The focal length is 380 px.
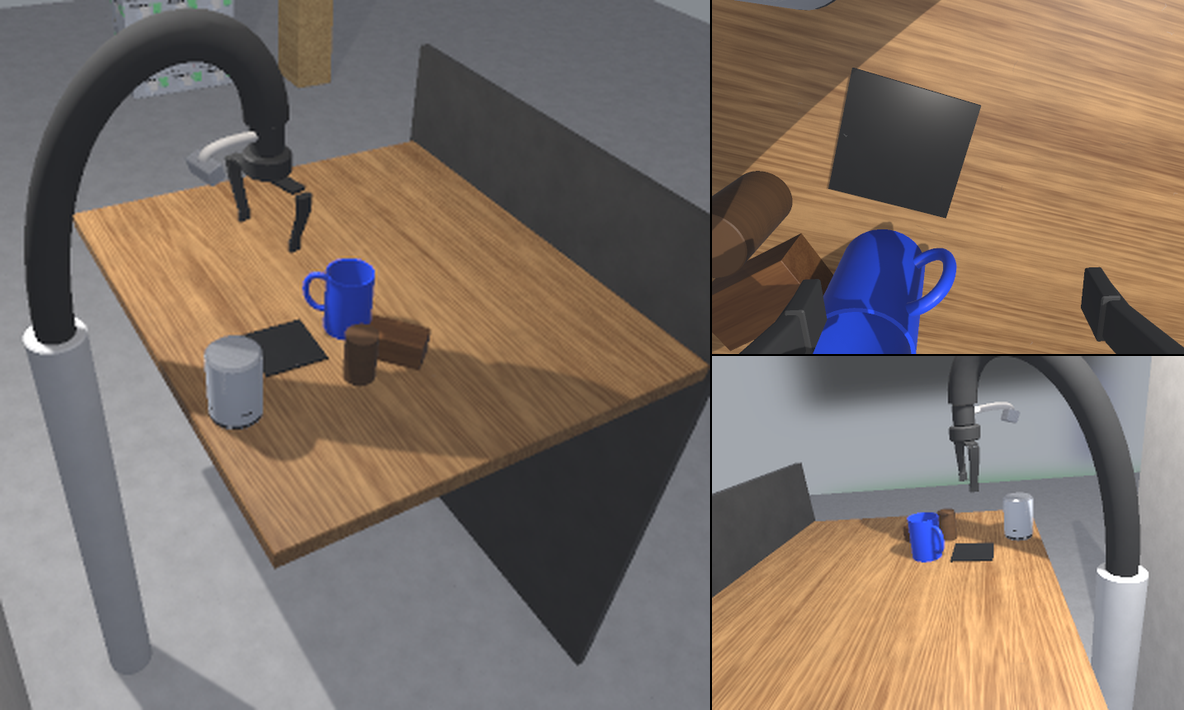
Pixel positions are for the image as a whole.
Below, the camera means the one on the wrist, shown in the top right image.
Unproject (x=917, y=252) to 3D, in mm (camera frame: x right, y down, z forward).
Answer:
(-26, 65, 336)

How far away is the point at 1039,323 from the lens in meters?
0.375

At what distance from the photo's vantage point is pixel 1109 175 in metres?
0.319

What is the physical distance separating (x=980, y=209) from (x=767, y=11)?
21.9 cm

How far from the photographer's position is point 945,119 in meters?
0.299

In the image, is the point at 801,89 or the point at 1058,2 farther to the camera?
the point at 801,89

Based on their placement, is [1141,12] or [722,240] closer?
[722,240]

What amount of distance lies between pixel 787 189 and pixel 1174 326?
0.388 m

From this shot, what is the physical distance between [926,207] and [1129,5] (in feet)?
0.720

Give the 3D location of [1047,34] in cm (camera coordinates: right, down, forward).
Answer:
(7.4, -10.6, 28.0)

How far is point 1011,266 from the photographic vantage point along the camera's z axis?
1.153ft

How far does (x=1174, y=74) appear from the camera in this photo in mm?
289

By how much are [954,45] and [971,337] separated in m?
0.273

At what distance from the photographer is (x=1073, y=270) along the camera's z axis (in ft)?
1.158

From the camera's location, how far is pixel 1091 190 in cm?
32.4

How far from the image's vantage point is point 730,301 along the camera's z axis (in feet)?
1.026

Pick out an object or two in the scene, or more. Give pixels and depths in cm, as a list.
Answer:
- tile (902, 143): 30.6 cm
- mug (883, 291): 26.3 cm
- block (758, 292): 31.0 cm
- cylinder (730, 224): 25.0 cm
